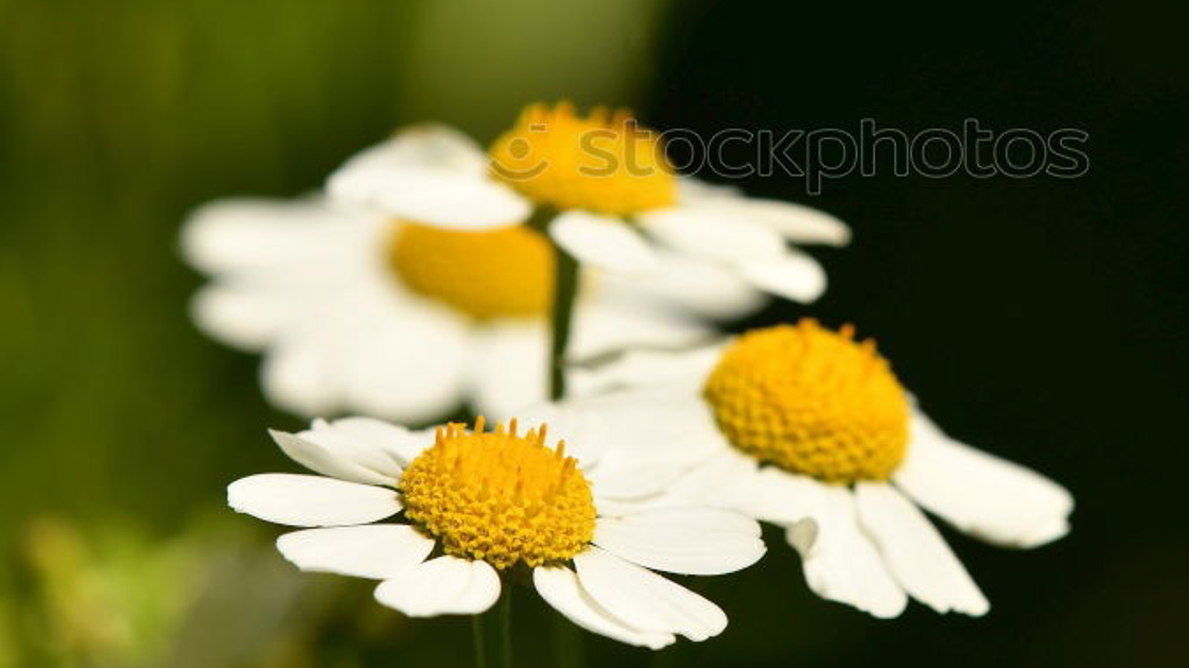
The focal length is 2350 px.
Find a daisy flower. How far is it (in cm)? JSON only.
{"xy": [501, 524], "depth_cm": 8.3}
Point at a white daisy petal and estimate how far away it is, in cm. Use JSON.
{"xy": [429, 182], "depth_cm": 10.4}
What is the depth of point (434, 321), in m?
0.132
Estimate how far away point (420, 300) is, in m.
0.133
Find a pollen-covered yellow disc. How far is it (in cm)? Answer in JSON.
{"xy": [812, 402], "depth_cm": 9.7}
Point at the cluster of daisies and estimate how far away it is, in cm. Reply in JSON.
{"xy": [579, 386], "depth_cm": 10.2}
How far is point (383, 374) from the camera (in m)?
0.127
